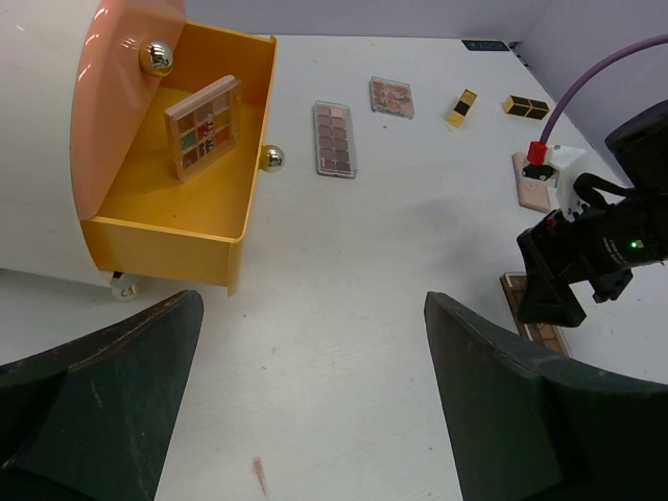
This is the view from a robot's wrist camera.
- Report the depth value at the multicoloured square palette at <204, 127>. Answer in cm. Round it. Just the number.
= 33
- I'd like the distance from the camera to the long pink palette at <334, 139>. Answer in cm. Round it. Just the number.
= 56
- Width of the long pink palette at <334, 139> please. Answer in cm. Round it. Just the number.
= 5
